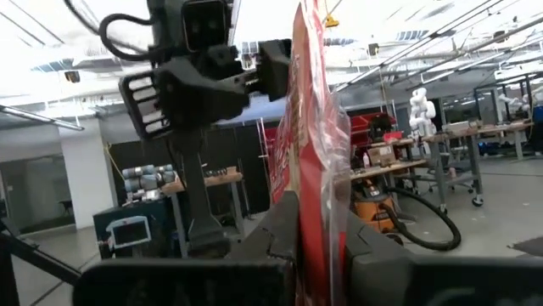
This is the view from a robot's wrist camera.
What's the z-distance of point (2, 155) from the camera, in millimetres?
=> Approximately 4305 mm
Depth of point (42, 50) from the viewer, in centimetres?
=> Approximately 323.2 cm
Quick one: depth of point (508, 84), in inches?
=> Approximately 181.5 in
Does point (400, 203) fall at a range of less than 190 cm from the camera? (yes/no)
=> No
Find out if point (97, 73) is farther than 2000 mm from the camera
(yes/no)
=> Yes
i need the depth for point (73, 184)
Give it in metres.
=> Approximately 4.708 m
